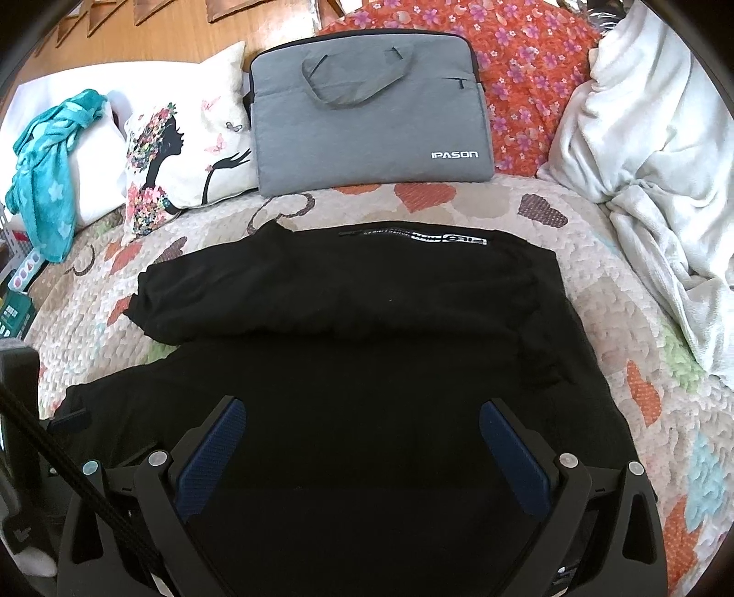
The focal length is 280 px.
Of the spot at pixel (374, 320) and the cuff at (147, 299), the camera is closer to the spot at pixel (374, 320).
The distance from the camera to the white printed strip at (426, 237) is 0.27 m.
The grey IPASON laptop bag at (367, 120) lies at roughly 0.35 m from the camera.
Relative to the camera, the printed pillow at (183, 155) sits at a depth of 0.37 m.
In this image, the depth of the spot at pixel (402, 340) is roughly 0.18 m.
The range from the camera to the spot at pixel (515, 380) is 0.16 m.
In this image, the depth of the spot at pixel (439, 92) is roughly 0.32 m.
